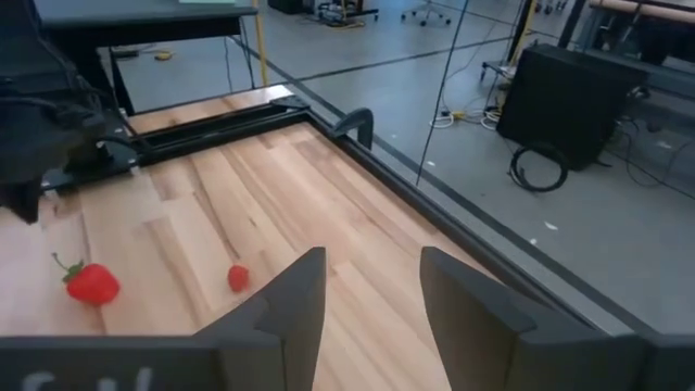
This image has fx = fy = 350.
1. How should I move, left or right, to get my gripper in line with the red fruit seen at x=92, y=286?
Hmm, left.
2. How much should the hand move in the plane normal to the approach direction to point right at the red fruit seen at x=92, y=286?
It's 26.5 centimetres to the left and 15.2 centimetres down in the gripper's frame.
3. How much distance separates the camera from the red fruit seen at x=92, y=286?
I'd say 35.1 centimetres.
